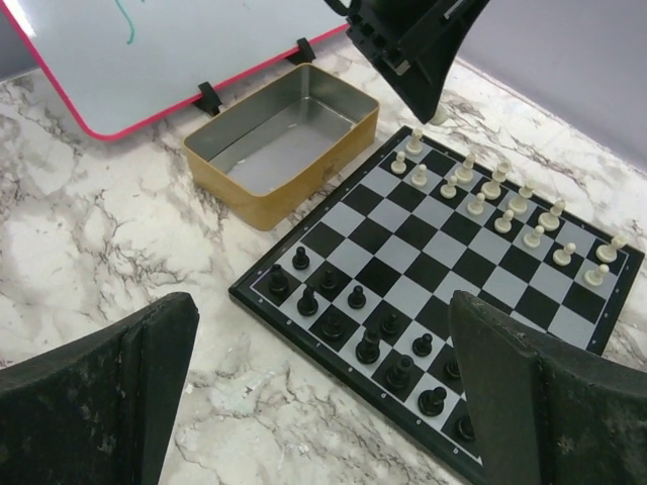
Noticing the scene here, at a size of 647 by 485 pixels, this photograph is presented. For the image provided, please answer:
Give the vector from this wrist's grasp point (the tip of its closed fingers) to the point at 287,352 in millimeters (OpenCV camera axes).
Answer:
(-29, 72, 219)

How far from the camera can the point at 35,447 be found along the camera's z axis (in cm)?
7.2

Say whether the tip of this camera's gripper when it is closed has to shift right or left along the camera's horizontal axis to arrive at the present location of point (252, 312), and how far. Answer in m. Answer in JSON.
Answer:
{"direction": "left", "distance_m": 0.060}

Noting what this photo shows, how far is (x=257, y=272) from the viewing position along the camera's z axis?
1.286ft

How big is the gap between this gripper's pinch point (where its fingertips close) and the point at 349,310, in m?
0.228

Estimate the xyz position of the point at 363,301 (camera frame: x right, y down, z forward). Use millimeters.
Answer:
(34, 50, 373)

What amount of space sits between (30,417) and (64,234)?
414 millimetres

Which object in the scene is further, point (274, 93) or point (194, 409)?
point (274, 93)

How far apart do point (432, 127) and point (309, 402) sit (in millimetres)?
358

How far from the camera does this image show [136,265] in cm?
41.3

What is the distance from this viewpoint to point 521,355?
0.089 m

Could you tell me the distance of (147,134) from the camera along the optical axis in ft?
1.685

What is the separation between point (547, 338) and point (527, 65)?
57.2 cm

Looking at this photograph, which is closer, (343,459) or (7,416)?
(7,416)

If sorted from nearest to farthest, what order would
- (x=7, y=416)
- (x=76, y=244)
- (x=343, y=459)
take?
(x=7, y=416) < (x=343, y=459) < (x=76, y=244)

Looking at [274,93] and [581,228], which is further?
[274,93]

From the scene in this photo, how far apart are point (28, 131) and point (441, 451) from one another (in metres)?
0.544

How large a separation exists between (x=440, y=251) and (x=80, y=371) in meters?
0.361

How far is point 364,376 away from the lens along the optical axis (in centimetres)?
34.1

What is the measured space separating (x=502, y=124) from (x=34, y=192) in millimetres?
539

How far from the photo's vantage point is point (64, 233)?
1.413 feet

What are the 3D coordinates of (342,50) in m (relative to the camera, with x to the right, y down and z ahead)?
(0.027, -0.275, 0.626)

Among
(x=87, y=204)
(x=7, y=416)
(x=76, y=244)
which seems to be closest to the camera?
(x=7, y=416)

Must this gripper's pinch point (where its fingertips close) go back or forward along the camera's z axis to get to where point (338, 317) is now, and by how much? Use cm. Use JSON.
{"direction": "forward", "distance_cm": 20.1}

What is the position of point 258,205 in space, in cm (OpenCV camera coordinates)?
(-6.0, -3.4, 40.6)

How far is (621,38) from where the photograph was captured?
462 mm

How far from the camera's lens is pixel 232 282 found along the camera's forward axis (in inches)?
15.95
